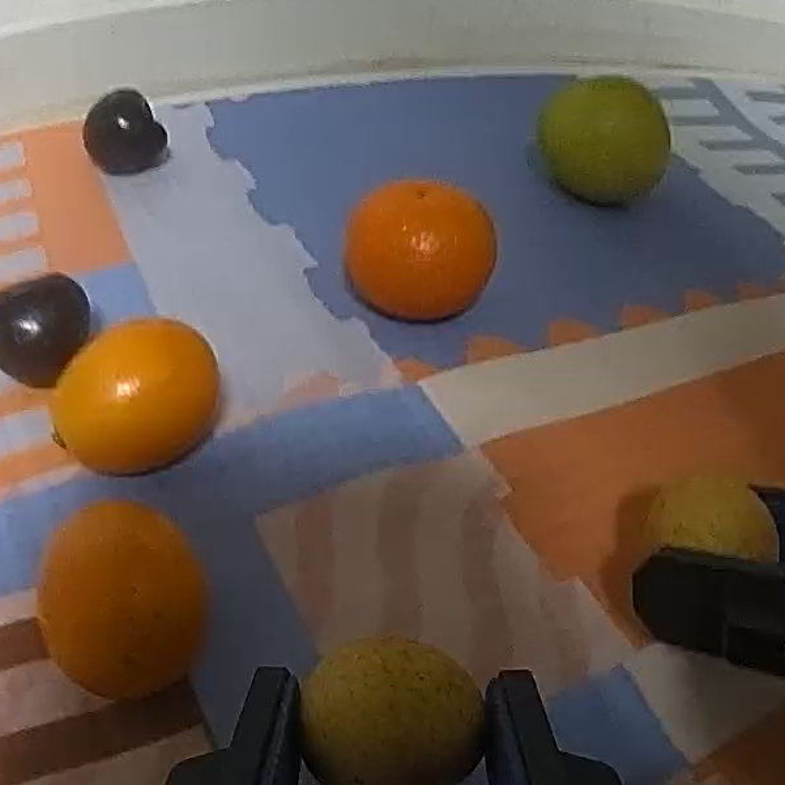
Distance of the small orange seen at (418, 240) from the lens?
Depth: 0.193 meters.
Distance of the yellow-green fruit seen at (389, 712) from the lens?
Depth: 0.109 meters.
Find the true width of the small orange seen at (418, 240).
Somewhere near 0.040 meters.
